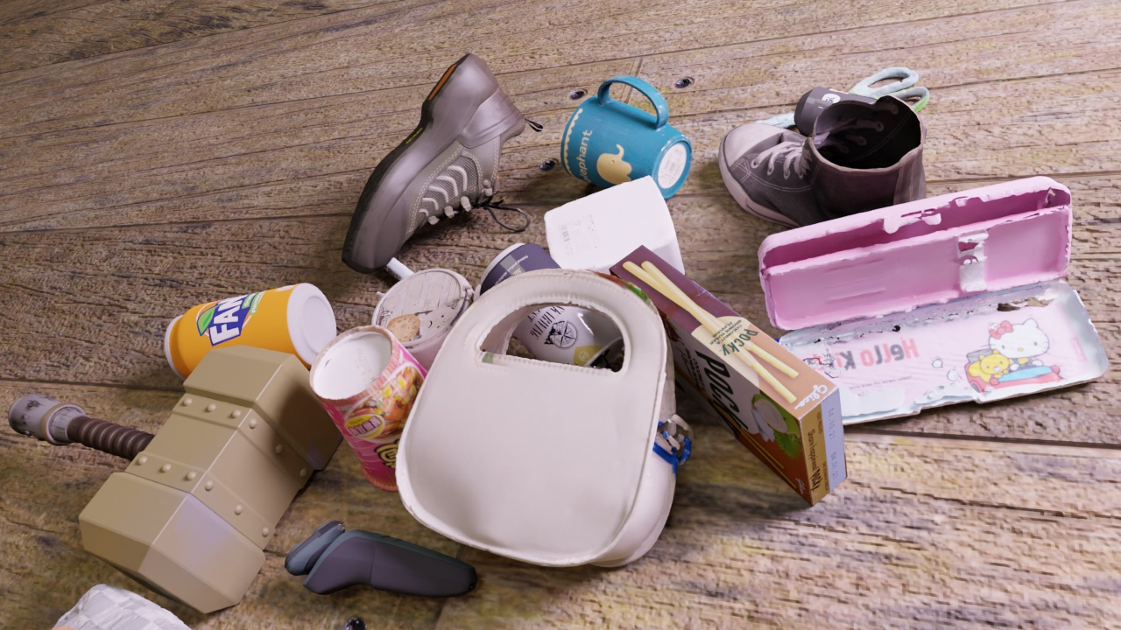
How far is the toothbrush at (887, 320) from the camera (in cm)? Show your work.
Edge pixels: (779, 343), (989, 302)
True size across the view ≈ 15.6 cm
Size in the image = √((989 − 779)² + (343 − 302)²) = 214 px
Focal length ≈ 800 px
Depth = focal length × true size ÷ size in the image = 800 × 15.6 ÷ 214 = 58.3 cm
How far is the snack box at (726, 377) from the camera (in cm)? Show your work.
Edge pixels: (610, 268), (845, 475)
True size across the view ≈ 21.5 cm
Size in the image = √((845 − 610)² + (475 − 268)²) = 313 px
Depth = focal length × true size ÷ size in the image = 800 × 21.5 ÷ 313 = 55.0 cm
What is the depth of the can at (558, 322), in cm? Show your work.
Edge pixels: (499, 253), (604, 365)
True size across the view ≈ 12.1 cm
Size in the image = √((604 − 499)² + (365 − 253)²) = 154 px
Depth = focal length × true size ÷ size in the image = 800 × 12.1 ÷ 154 = 62.9 cm
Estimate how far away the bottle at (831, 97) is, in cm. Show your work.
Edge pixels: (794, 118), (926, 89)
True size across the view ≈ 11.9 cm
Size in the image = √((926 − 794)² + (118 − 89)²) = 135 px
Depth = focal length × true size ÷ size in the image = 800 × 11.9 ÷ 135 = 70.5 cm
